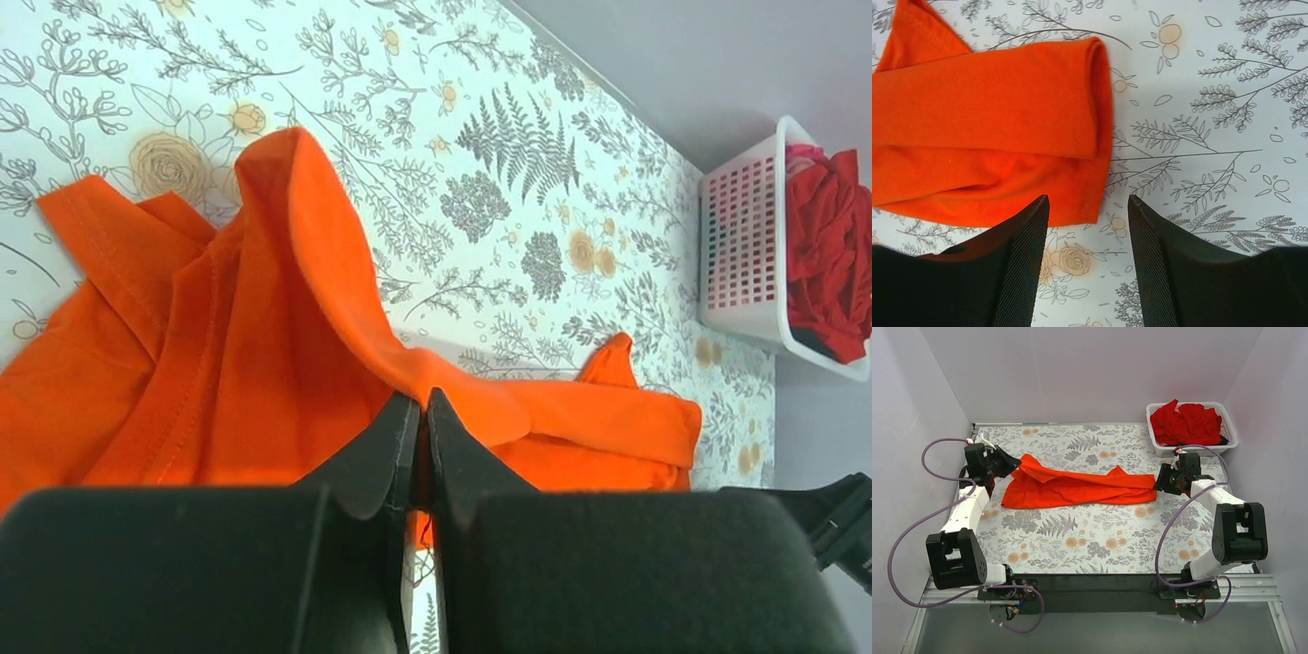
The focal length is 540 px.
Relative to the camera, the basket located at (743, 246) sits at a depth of 59.1 cm.
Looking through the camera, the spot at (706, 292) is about 63.0 cm away.
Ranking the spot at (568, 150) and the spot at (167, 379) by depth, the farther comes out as the spot at (568, 150).
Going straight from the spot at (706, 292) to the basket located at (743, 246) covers 6.6 cm.
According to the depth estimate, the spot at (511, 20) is 45.4 cm from the camera.
